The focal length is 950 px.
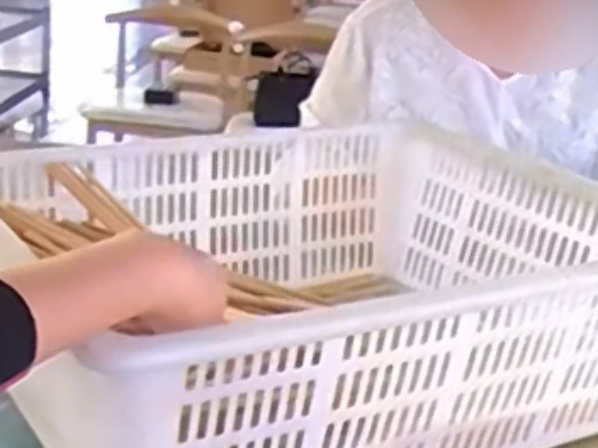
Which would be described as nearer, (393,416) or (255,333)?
(255,333)

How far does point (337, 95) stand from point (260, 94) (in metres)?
1.15

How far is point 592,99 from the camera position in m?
1.21

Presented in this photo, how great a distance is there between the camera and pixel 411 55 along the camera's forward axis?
120.2 centimetres

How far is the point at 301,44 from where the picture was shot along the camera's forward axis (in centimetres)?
260.4

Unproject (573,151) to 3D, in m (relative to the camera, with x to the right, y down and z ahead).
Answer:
(0.326, -0.086, 1.209)

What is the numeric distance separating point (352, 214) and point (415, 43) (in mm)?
340

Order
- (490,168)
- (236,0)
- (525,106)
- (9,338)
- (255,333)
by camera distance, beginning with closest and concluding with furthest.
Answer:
(9,338)
(255,333)
(490,168)
(525,106)
(236,0)

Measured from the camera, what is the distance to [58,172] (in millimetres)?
774

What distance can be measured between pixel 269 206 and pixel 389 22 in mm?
397

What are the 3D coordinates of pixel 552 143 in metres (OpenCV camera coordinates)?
(0.303, -0.096, 1.208)

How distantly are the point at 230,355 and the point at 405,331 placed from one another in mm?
125

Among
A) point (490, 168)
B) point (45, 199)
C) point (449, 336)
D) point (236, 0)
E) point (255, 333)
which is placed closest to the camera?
point (255, 333)

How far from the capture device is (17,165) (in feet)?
2.49

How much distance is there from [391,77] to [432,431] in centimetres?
65.6

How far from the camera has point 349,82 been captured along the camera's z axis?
4.053 feet

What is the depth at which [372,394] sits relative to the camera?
591 mm

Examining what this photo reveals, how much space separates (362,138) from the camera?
92.8cm

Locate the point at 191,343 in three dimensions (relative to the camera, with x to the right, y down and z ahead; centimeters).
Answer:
(-5.5, 6.1, 48.4)

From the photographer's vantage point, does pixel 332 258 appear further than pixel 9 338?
Yes

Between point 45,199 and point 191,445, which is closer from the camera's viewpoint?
point 191,445

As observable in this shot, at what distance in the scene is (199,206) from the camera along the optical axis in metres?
0.85

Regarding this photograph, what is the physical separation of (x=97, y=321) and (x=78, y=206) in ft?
1.13
